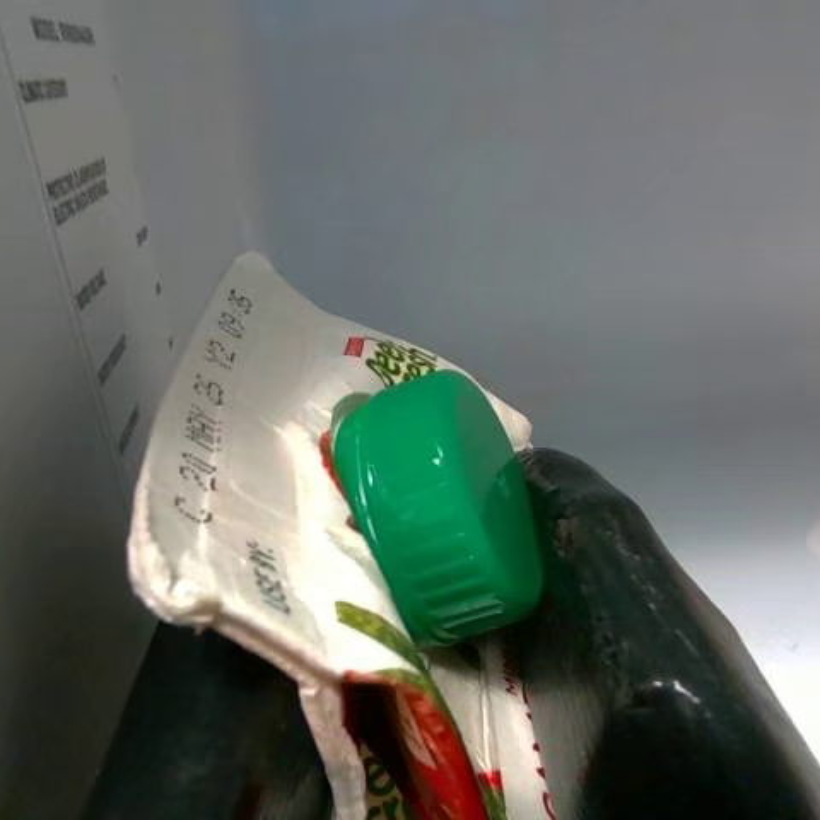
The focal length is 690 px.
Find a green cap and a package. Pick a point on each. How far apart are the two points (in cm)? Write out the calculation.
Green cap: pixel (431, 479), depth ≈ 6.9 cm
Package: pixel (245, 545), depth ≈ 6.0 cm
Difference across the image ≈ 1.8 cm
Depth difference = 6.9 - 6.0 = 0.9 cm
Distance = √(difference across the image² + depth difference²) = √(1.8² + 0.9²) = 2.0 cm
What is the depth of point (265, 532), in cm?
6.3
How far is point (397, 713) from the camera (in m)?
0.061
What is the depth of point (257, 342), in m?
0.089
